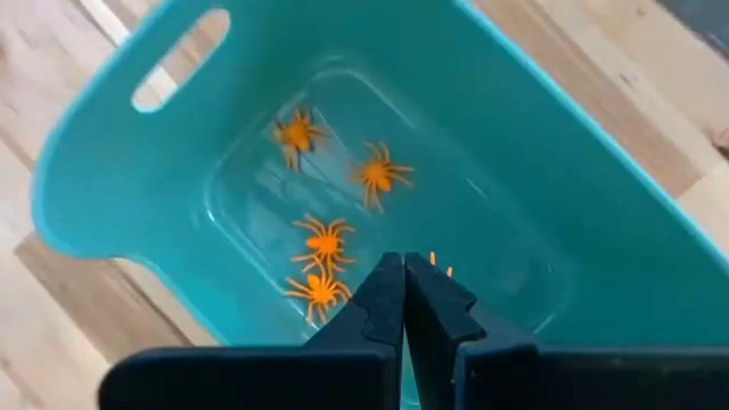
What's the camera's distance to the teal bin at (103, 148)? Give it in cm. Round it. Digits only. 13
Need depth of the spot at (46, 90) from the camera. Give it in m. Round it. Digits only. 0.20
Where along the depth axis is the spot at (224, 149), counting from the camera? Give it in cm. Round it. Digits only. 19
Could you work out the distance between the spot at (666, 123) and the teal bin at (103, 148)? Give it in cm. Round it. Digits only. 25
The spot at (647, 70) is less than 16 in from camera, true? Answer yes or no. yes
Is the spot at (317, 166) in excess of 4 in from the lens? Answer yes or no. yes
